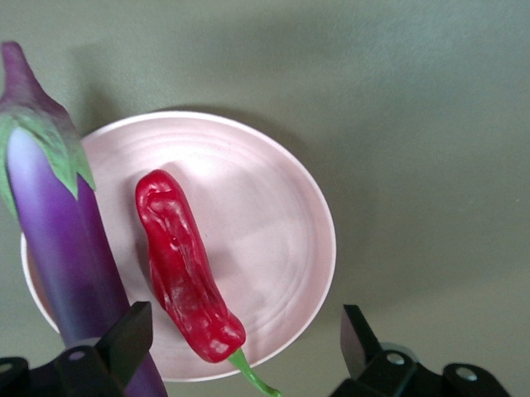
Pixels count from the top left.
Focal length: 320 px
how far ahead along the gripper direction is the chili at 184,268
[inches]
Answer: The gripper's remaining advance to be level with the chili at 184,268 is 1.6 inches.
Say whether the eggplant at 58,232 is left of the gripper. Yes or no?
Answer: yes
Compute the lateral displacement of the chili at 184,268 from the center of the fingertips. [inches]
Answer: The TCP must translate sideways to align with the chili at 184,268, by 1.7 inches left.
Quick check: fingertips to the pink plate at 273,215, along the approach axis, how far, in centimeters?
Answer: To be level with the pink plate at 273,215, the gripper must still advance 6.8 centimeters.
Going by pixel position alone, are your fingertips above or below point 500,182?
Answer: In the picture, the fingertips are below point 500,182.
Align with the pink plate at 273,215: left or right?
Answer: Horizontally, the pink plate at 273,215 is offset from the gripper to the right.
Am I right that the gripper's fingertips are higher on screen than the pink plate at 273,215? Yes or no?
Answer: No.
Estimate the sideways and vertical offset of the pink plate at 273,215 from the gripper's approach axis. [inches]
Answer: To line the gripper up with the pink plate at 273,215 in its own frame, it should move 0.6 inches right and 1.9 inches up.
